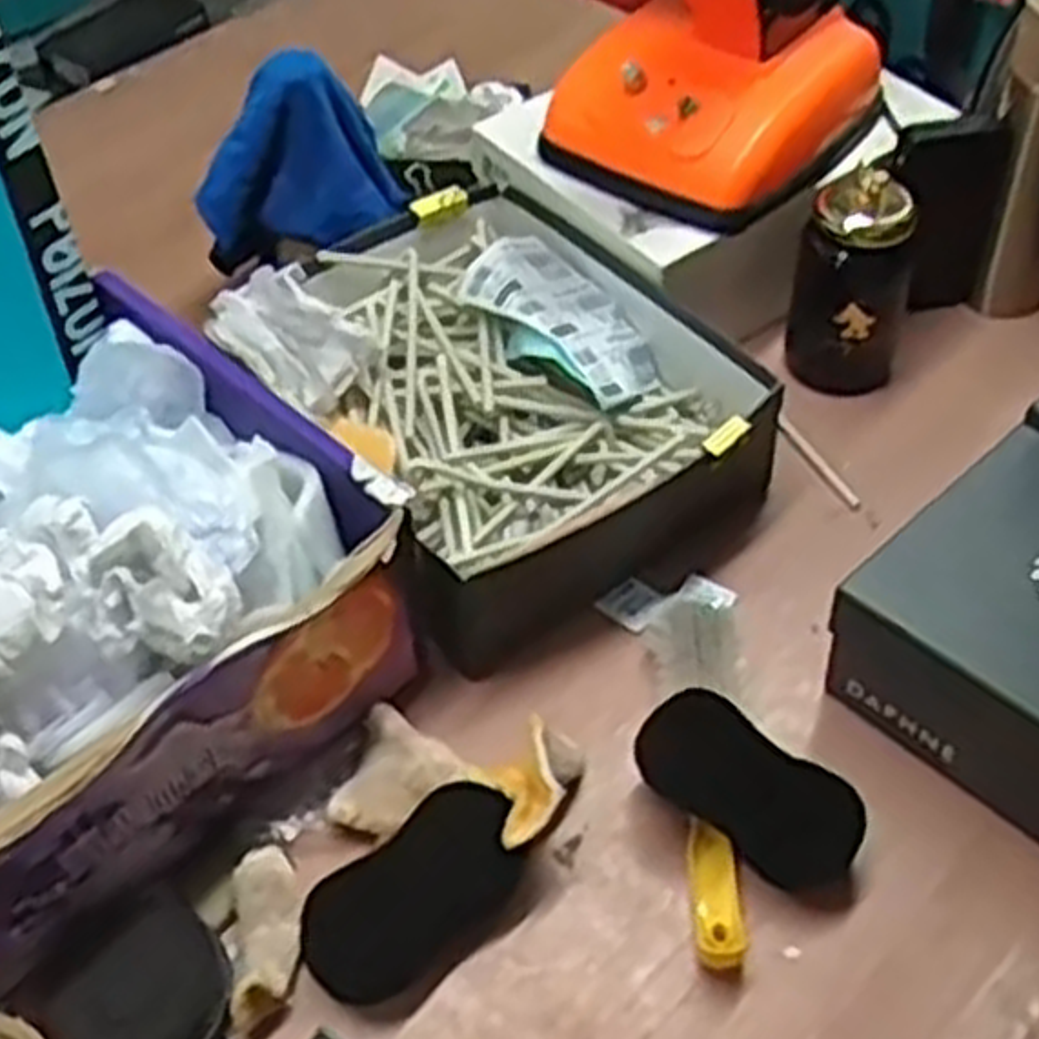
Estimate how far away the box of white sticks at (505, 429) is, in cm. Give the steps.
Edge pixels: (405, 215), (637, 576)
Real size ≈ 28.6 cm
Apparent size = √((637 - 405)² + (576 - 215)²) = 429 px
Focal length ≈ 1390 px
Depth = focal length · real size / apparent size = 1390 · 28.6 / 429 = 92.7 cm
